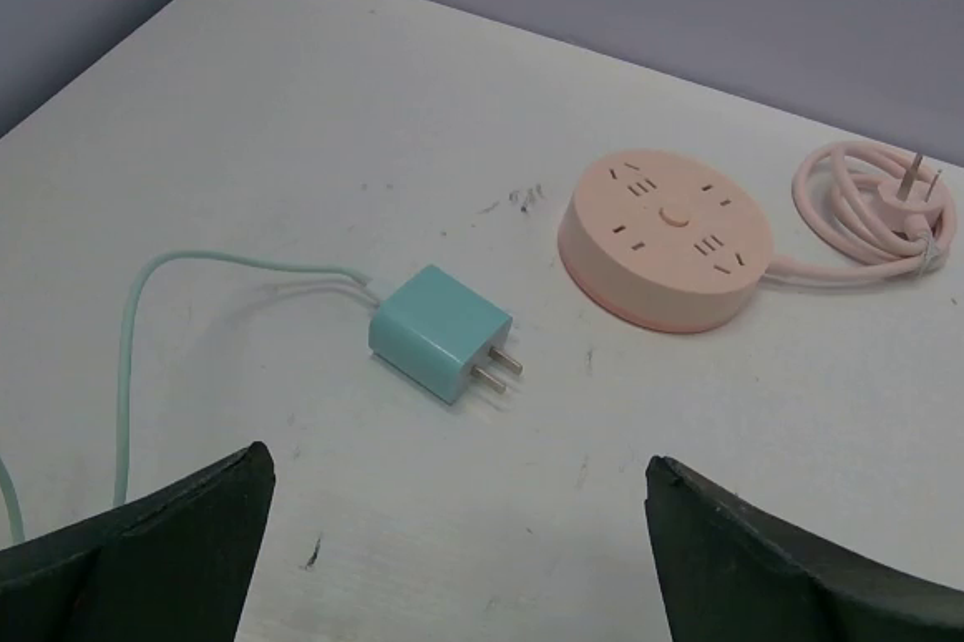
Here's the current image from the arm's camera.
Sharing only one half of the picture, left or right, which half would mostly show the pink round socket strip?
Right.
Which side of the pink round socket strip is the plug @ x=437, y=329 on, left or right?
Left.
